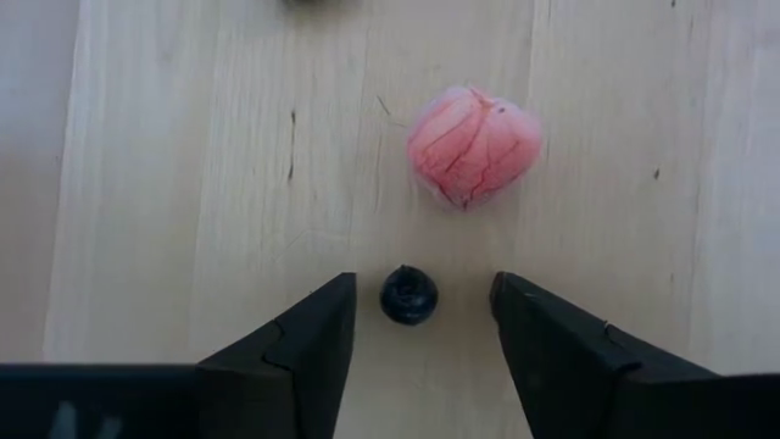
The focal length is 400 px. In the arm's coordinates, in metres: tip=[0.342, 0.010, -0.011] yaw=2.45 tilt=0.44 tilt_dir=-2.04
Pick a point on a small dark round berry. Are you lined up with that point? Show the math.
Small dark round berry: at (408, 293)
Going straight down, the gripper lands at: (430, 292)
Offset right in the picture ≈ -0.006 m
Offset up in the picture ≈ 0.001 m
Picture right, in the arm's axes = (cos(yaw), sin(yaw)) = (cos(2.45), sin(2.45)) = (-0.770, 0.638)
Picture up, in the arm's axes = (-sin(yaw), cos(yaw)) = (-0.638, -0.770)
Move = offset right · picture right + offset up · picture up = -0.006 · (-0.770, 0.638) + 0.001 · (-0.638, -0.770) = (0.004, -0.005) m
Goal = tip + move = (0.342, 0.010) + (0.004, -0.005) = (0.346, 0.005) m
Distance to move = √(0.004² + (-0.005)²) = 0.006 m
Lined up (within 0.02 m)? 0.006 < 0.02, so yes
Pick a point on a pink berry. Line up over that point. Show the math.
Pink berry: at (474, 145)
Going straight down, the gripper lands at: (430, 292)
Offset right in the picture ≈ 0.011 m
Offset up in the picture ≈ 0.035 m
Picture right, in the arm's axes = (cos(yaw), sin(yaw)) = (cos(2.45), sin(2.45)) = (-0.770, 0.638)
Picture up, in the arm's axes = (-sin(yaw), cos(yaw)) = (-0.638, -0.770)
Move = offset right · picture right + offset up · picture up = 0.011 · (-0.770, 0.638) + 0.035 · (-0.638, -0.770) = (-0.031, -0.020) m
Goal = tip + move = (0.342, 0.010) + (-0.031, -0.020) = (0.311, -0.010) m
Distance to move = √((-0.031)² + (-0.020)²) = 0.037 m
Lined up before moving (within 0.02 m)? 0.037 ≥ 0.02, so no
